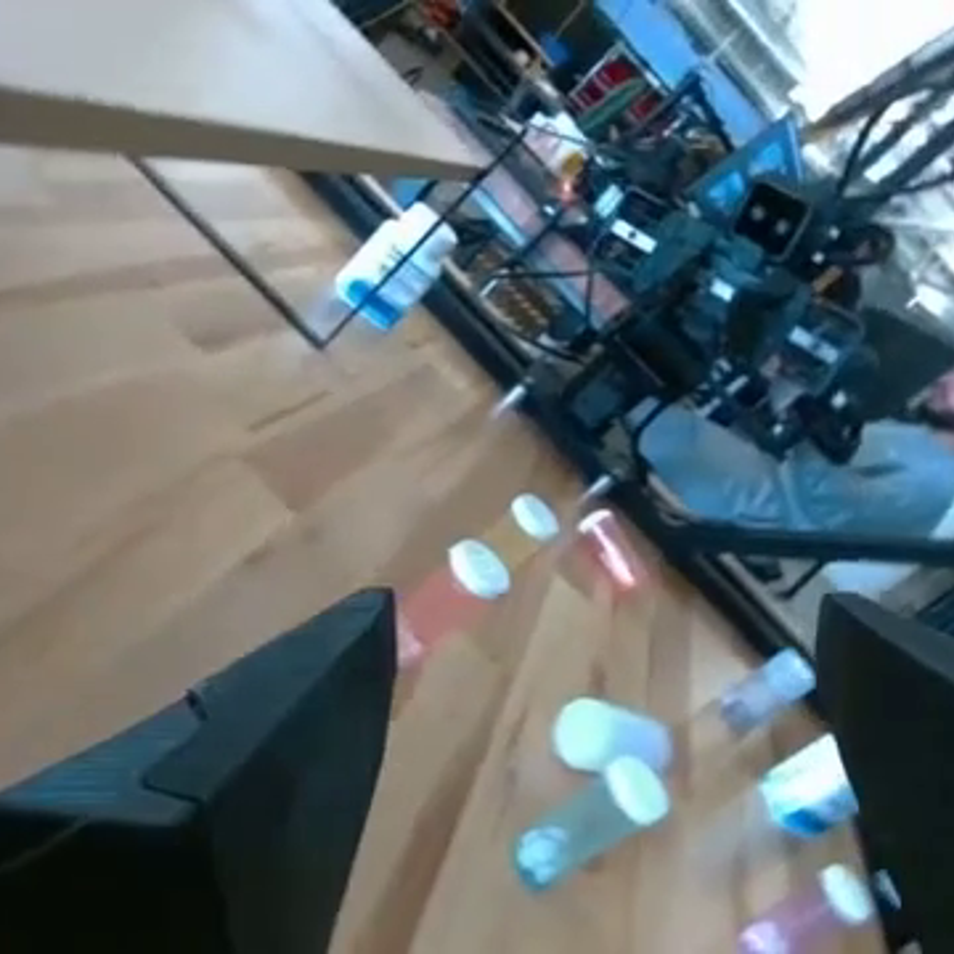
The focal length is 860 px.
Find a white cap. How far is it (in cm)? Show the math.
Location: (478, 568)
Endpoints: (455, 547), (502, 593)
Span in the image = sqrt((502 - 455)**2 + (593 - 547)**2) = 66 px
True span ~ 2.7 cm
Distance = focal length * true span / span in the image = 860 * 2.7 / 66 = 35.2 cm
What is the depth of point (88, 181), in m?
0.441
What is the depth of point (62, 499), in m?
0.286
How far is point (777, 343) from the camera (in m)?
0.566
